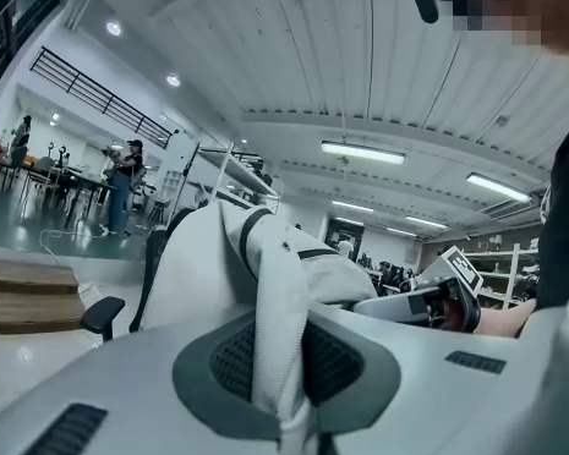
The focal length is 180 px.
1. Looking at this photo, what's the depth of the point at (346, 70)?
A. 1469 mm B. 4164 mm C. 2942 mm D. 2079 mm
A
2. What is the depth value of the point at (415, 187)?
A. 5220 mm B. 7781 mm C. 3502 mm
C
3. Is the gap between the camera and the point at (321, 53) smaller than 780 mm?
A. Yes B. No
B
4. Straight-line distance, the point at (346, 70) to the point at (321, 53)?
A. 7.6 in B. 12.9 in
B
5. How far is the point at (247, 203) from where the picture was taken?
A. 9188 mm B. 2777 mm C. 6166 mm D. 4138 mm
B
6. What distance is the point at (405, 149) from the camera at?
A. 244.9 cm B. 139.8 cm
A
